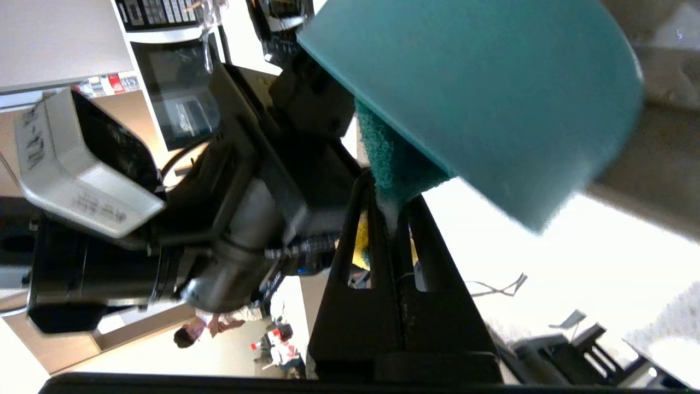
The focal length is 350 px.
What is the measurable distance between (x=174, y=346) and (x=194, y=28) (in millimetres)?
3103

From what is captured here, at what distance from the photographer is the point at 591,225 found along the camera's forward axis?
25.5 centimetres

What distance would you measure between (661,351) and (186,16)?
1180 millimetres

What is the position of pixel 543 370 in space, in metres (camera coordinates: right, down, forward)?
(0.271, 0.242, 0.493)

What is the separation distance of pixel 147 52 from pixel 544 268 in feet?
3.780

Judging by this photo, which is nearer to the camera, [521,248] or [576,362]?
[521,248]

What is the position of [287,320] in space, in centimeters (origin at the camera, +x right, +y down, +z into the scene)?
(-30.5, 58.0, 167.9)

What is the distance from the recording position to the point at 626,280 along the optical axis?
244mm

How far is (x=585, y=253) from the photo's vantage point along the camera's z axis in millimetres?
266

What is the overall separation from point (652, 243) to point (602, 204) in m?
0.036

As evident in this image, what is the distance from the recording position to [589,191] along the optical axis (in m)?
0.254

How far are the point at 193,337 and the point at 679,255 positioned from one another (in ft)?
11.564

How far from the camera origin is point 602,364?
75.7cm

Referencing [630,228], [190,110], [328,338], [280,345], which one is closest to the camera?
[328,338]

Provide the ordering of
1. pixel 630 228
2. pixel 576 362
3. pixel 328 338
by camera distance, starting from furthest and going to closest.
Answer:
pixel 576 362 > pixel 630 228 > pixel 328 338

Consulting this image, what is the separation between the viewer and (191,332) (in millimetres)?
3116

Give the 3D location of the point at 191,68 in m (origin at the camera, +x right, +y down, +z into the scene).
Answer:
(-0.499, -0.406, 1.092)

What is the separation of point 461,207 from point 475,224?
0.024 m

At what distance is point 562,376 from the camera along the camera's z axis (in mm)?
539

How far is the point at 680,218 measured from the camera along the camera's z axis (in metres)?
0.228

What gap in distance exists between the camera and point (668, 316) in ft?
0.745

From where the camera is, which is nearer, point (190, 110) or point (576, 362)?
point (576, 362)

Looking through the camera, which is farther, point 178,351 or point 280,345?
point 178,351
